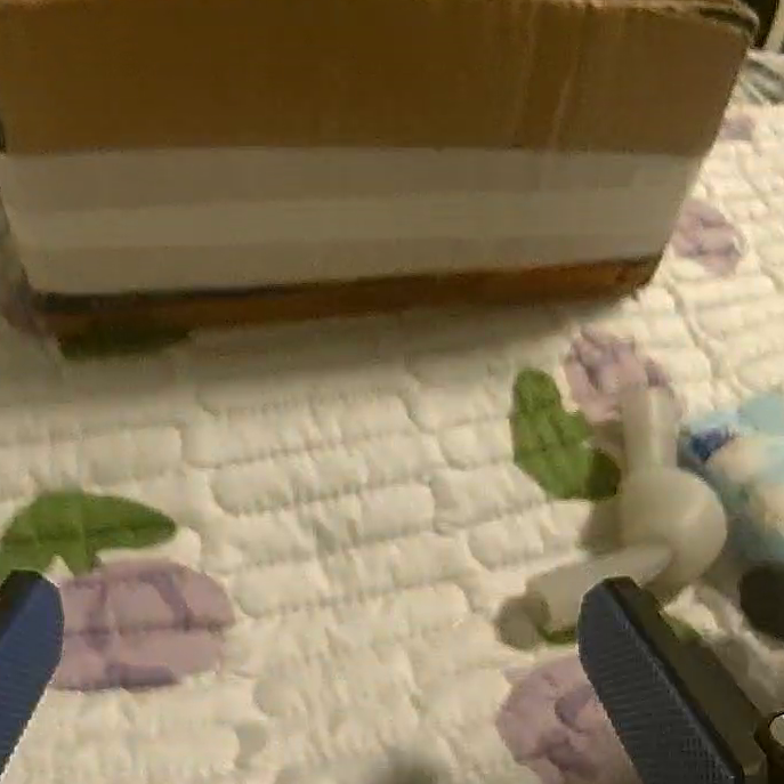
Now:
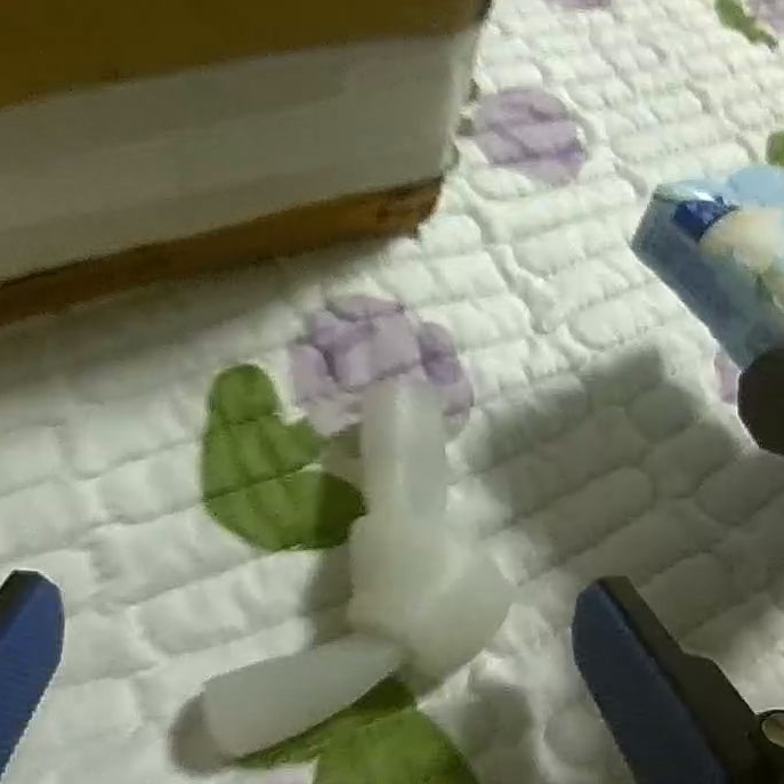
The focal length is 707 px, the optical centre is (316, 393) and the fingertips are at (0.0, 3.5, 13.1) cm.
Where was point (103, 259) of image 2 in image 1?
[438, 277]
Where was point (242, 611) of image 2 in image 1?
[541, 539]
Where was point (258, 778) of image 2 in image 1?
[566, 650]
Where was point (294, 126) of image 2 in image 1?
[598, 202]
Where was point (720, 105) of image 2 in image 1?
out of view
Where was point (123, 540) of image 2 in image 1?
[456, 481]
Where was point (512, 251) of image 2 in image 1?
[695, 319]
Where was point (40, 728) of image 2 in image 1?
[388, 620]
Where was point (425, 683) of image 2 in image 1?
[667, 592]
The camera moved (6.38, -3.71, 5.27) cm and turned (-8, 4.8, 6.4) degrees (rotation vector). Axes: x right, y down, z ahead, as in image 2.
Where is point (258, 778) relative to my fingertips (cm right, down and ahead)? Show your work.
In image 1: (566, 650)
Lens distortion: large, but it has little effect on this depth
Corrected for the turn = (566, 650) rotated by (8, -4.8, -6.4) degrees = (513, 514)
Parallax in y = 514 - 778 = -264 px
Pixels from centre = 514 - 393 = 121 px
Depth = (focal length * move down - pixels from centre * move ahead) / parallax = (707 * (-3.71) - 121 * 5.27) / (-264) = (-2622.97 - 637.67) / (-264) = -3260.64 / (-264) = 12.4 cm
Right of the camera ≈ -1.1 cm
Down from the camera ≈ 7.6 cm
Offset = (right, down, depth) - fingertips = (-1.1, 7.6, 12.4) - (0.0, 3.5, 13.1) = (-1.1, 4.1, -0.7) cm
If I closed now, would that point be between the fingertips? no
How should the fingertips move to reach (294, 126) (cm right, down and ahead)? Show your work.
In image 1: (598, 202)
Lens distortion: too large to triangulate
Depth by eye ≈ 13.6 cm
Right of the camera ≈ -0.4 cm
Down from the camera ≈ -5.4 cm
Offset = (right, down, depth) - fingertips = (-0.4, -5.4, 13.6) - (0.0, 3.5, 13.1) = (-0.4, -8.9, 0.5) cm
If I closed now, would that point be between the fingertips? no
